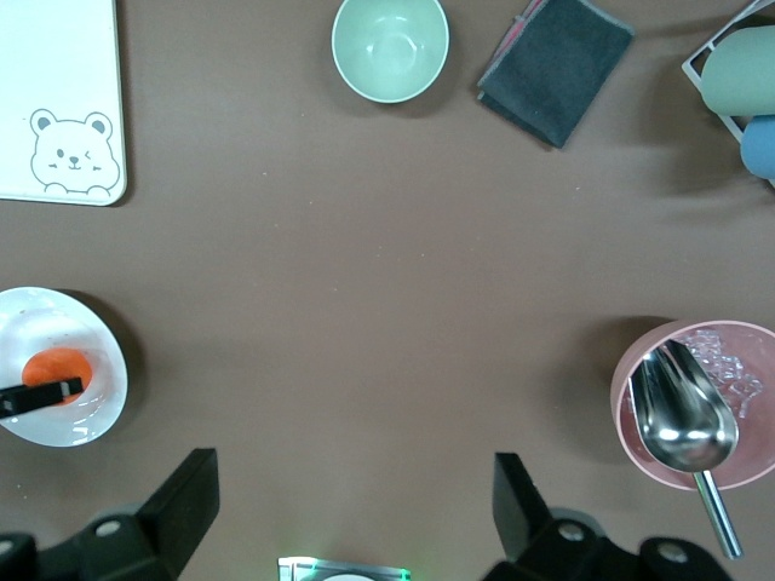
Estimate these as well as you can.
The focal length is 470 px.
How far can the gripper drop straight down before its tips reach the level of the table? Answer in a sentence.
The tips are 42.9 centimetres up.
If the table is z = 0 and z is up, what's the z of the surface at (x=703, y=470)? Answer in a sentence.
Its height is 10.4 centimetres.
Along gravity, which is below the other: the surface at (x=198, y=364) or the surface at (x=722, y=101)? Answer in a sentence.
It's the surface at (x=198, y=364).
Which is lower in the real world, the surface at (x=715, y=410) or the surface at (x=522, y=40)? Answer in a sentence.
The surface at (x=522, y=40) is lower.
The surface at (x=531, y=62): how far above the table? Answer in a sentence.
Its height is 1.6 centimetres.
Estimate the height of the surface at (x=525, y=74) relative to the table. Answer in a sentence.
Its height is 1.8 centimetres.
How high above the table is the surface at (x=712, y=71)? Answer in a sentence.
Its height is 6.3 centimetres.
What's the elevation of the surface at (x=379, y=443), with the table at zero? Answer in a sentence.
Its height is 0.0 centimetres.
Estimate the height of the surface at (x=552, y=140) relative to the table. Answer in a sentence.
Its height is 1.6 centimetres.
